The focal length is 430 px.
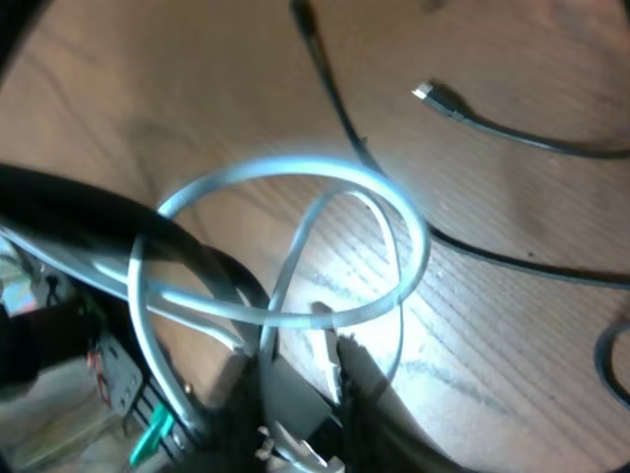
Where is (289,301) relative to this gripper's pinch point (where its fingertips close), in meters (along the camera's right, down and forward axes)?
(-0.013, 0.016, 0.233)

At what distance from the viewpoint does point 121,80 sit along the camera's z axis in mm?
392

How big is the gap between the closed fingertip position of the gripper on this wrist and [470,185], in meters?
0.196

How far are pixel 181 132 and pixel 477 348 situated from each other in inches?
11.12

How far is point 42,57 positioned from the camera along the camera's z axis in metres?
0.453

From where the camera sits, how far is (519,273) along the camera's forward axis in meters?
0.247

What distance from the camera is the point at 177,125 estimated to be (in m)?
0.363

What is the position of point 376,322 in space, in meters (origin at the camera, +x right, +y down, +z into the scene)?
(0.041, 0.059, 0.295)

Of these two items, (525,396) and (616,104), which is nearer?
(616,104)

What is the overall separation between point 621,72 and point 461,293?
137 millimetres

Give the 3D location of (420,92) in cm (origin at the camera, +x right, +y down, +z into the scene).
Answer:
(6.3, -8.6, 26.0)

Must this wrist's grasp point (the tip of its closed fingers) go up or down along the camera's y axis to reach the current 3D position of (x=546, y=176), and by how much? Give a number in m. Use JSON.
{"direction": "up", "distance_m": 0.066}

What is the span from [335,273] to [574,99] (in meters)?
0.172

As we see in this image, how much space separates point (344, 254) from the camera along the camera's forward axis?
299 millimetres

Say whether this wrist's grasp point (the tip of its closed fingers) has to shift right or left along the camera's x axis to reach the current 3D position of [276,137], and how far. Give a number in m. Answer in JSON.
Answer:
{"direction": "left", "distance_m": 0.022}

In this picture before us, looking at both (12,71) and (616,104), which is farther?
(12,71)

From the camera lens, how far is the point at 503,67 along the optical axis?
9.34 inches

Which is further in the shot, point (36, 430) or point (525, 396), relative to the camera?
point (36, 430)

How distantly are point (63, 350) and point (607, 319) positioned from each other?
17.10 inches

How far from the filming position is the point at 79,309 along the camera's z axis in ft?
1.369

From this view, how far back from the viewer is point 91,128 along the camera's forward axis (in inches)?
16.70

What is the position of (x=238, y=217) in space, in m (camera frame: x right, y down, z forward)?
(-0.063, -0.015, 0.342)

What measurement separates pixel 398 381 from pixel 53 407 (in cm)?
32.2

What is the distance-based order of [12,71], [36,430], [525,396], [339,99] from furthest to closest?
[12,71] > [36,430] > [339,99] > [525,396]

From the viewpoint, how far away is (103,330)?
16.38 inches

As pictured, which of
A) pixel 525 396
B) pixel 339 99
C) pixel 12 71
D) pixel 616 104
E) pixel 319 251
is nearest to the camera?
pixel 616 104

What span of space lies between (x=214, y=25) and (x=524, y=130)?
24.0 cm
